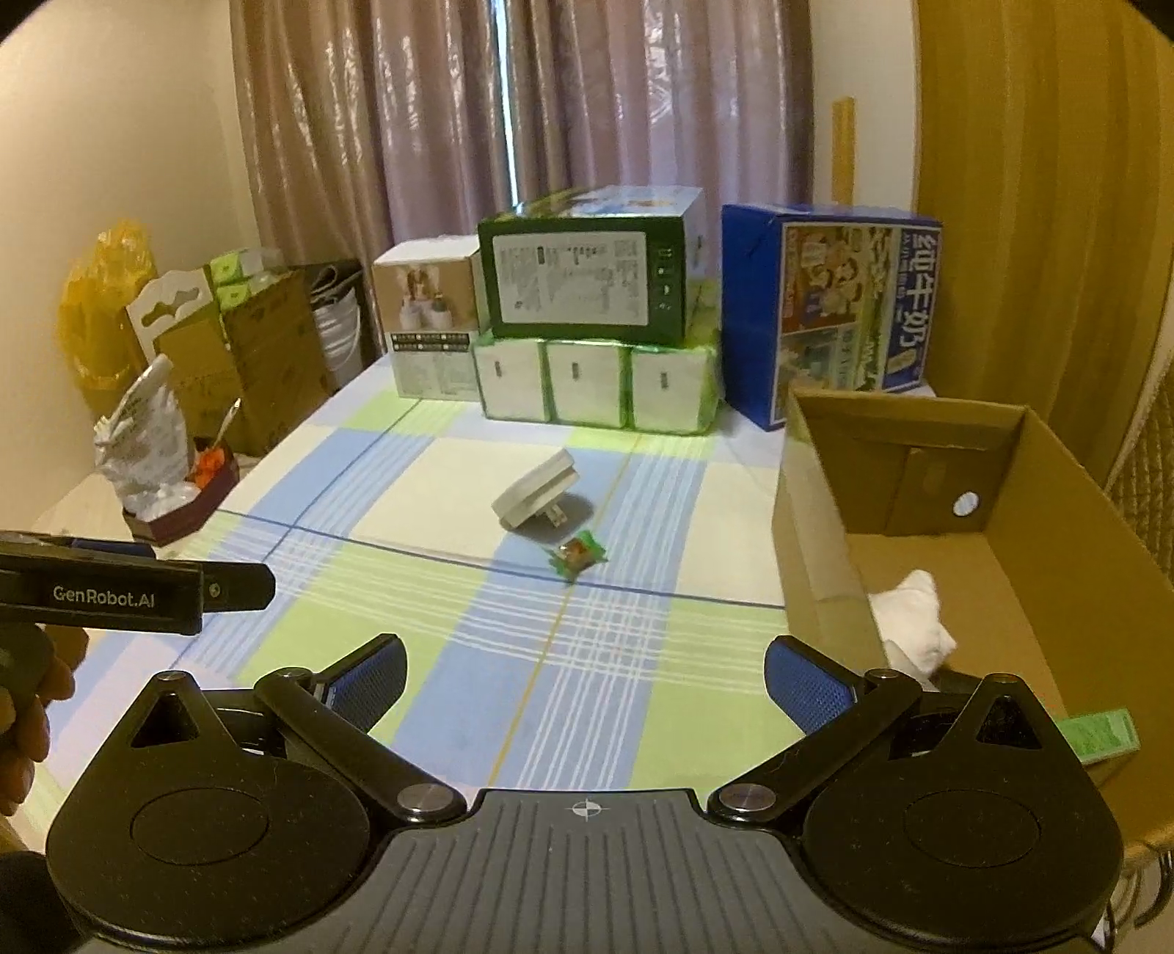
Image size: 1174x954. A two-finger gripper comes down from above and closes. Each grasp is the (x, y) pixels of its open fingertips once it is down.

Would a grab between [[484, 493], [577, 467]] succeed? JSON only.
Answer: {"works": false, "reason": "slips"}

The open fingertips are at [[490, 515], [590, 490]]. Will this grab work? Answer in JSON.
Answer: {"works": true}

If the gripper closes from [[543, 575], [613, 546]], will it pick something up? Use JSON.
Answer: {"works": true}

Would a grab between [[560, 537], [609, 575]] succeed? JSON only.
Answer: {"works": false, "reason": "blocked"}

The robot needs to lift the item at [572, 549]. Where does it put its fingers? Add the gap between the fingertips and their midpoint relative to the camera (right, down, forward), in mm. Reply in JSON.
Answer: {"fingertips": [[541, 580], [610, 534]], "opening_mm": 72, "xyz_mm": [-6, 38, 425]}

